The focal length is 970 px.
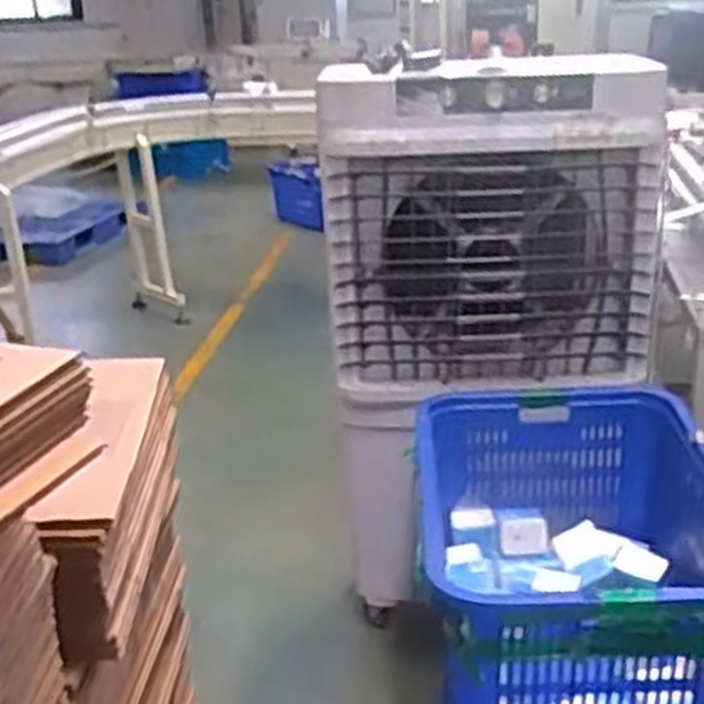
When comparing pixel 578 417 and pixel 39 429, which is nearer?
pixel 39 429

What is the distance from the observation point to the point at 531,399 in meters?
1.857

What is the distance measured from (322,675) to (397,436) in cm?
58.7

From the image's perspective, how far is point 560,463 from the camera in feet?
6.192

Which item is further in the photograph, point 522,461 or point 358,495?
point 358,495

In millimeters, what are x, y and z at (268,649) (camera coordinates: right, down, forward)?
(-204, 727, 2365)

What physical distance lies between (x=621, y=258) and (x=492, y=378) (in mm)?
369

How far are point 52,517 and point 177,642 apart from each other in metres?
0.590

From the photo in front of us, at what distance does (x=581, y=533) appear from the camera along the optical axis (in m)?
1.773

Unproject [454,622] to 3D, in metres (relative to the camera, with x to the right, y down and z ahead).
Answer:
(0.136, 0.359, 1.269)

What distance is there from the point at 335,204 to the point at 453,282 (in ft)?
0.950

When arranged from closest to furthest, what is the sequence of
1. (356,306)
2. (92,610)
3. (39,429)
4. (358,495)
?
1. (39,429)
2. (92,610)
3. (356,306)
4. (358,495)

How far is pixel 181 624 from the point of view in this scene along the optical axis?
1.462 metres

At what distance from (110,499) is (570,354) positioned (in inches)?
49.51

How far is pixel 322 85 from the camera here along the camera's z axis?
6.192 feet

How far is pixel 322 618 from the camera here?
2.514 metres

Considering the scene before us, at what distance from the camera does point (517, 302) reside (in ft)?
6.644

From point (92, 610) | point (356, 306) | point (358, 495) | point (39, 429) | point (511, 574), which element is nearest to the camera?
point (39, 429)

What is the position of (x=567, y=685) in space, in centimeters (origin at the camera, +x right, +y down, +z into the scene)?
(29.6, 45.8, 130.5)

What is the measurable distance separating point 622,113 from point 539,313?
1.424 feet

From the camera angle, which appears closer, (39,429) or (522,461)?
(39,429)

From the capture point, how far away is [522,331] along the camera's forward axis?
2.046m

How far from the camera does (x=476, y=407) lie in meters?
1.834
